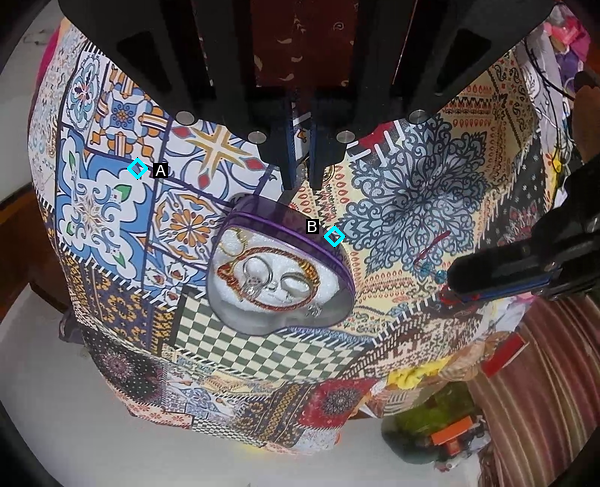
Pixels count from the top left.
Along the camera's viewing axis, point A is 118 millimeters out.
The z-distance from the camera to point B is 154 millimeters.
